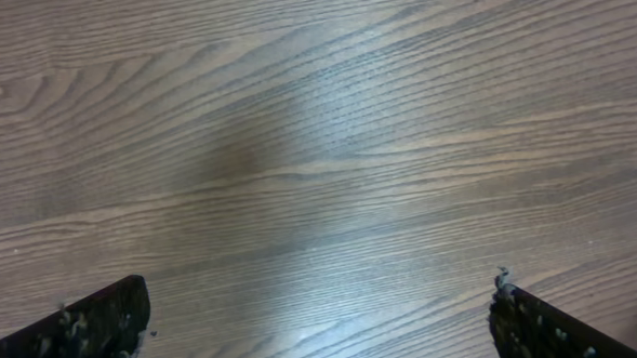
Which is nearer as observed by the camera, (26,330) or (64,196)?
(26,330)

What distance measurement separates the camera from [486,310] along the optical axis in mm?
366

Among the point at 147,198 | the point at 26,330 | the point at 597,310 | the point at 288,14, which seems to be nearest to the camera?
the point at 26,330

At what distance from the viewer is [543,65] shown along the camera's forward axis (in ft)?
1.065

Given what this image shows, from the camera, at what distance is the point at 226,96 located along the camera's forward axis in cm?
31.5

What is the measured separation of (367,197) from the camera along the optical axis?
13.29 inches

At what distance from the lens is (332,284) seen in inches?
13.81

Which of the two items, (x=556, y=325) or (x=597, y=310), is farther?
(x=597, y=310)

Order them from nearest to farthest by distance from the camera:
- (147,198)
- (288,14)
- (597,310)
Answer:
(288,14) → (147,198) → (597,310)

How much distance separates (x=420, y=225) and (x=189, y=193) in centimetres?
22.2

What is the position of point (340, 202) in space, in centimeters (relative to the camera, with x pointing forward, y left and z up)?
(33.7, -2.1, -2.3)

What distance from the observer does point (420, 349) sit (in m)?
0.369

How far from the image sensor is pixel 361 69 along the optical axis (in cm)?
31.8

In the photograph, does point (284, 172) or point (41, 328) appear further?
point (284, 172)

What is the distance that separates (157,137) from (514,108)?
334 millimetres

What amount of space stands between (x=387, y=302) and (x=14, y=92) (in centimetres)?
39.3

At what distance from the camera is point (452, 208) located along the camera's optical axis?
34.4 centimetres

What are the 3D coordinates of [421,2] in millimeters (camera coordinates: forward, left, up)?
(310, -93, 159)

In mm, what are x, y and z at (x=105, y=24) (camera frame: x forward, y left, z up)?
(300, 183, 133)

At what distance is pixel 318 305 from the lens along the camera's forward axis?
354 mm

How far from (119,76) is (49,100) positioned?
0.212ft

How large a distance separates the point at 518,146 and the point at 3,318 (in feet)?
1.704

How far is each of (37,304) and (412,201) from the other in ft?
1.218
